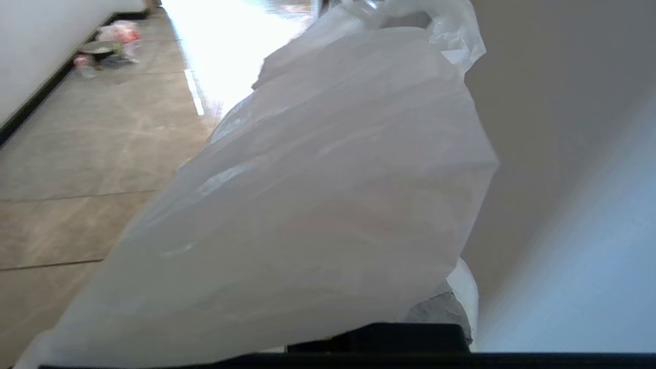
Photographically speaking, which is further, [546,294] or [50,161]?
[50,161]

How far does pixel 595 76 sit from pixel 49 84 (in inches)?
76.07

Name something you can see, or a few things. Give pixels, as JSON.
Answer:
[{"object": "trash bag", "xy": [328, 195]}]

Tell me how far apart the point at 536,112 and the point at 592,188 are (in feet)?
0.284

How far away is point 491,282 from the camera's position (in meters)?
0.406

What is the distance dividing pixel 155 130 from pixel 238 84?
437mm

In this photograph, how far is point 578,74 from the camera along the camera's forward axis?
25.9 centimetres

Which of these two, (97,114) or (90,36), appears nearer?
(97,114)

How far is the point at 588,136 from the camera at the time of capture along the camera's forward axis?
0.256 meters

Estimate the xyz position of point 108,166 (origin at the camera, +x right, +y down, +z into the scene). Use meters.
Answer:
(-0.748, -0.068, 1.125)

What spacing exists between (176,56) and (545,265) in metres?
1.907

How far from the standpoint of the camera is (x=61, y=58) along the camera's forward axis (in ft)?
5.153

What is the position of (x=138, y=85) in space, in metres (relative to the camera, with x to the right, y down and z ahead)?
(-0.873, -0.462, 1.519)

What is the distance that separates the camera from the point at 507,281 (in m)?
0.376

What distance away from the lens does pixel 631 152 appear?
0.225 m

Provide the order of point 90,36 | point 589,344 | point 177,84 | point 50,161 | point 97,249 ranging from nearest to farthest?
point 589,344, point 97,249, point 50,161, point 177,84, point 90,36

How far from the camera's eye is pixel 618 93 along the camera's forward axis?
9.03 inches

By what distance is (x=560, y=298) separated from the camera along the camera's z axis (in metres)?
0.301
